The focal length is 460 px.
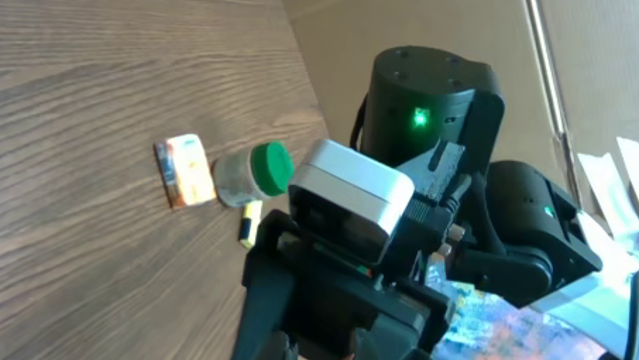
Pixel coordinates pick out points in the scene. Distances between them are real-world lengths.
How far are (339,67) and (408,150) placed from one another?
72.6 cm

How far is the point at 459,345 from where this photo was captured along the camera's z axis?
1.01 meters

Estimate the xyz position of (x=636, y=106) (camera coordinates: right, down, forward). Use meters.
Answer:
(0.557, -0.129, 0.811)

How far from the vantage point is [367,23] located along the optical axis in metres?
0.89

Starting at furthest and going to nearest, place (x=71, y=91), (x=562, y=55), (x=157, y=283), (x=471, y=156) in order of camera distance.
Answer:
(x=562, y=55), (x=157, y=283), (x=71, y=91), (x=471, y=156)

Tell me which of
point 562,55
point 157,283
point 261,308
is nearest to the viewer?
point 261,308

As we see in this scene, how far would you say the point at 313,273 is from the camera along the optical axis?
20.3 centimetres

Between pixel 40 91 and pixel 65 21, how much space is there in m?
0.09

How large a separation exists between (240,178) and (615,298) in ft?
1.27

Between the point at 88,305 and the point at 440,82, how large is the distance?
31.9 cm

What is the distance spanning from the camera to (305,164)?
0.559 ft

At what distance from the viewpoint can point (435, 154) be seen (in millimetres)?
233

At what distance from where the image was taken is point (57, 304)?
34.1cm

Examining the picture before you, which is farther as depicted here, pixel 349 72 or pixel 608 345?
pixel 349 72

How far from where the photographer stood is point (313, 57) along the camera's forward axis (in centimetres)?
94.0

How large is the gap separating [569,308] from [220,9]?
0.62 metres

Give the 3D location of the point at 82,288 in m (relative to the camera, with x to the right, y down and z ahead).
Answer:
(-0.192, 0.088, 0.364)

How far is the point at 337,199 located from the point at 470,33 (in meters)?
0.79

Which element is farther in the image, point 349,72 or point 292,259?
point 349,72

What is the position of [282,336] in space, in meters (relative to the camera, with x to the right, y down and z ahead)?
(-0.007, 0.031, 0.089)

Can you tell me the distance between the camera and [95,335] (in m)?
0.36

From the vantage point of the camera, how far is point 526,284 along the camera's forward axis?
258 mm

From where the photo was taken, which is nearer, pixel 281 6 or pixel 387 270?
pixel 387 270
